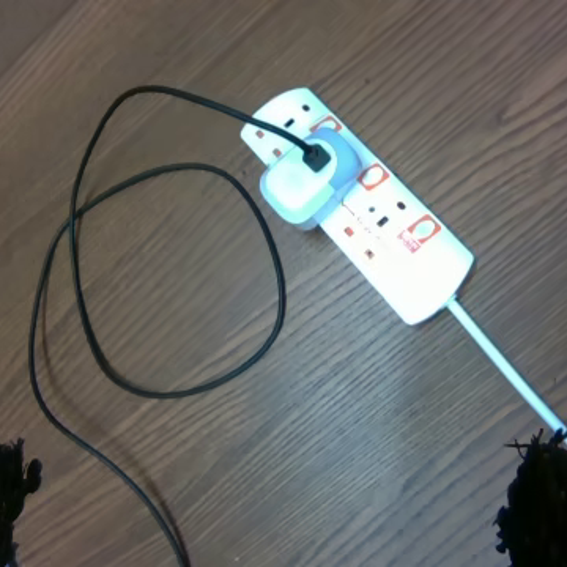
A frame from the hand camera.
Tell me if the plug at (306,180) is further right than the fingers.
yes
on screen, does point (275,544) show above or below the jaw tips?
below
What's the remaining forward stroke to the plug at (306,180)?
about 277 millimetres
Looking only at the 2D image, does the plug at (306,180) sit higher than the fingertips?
yes
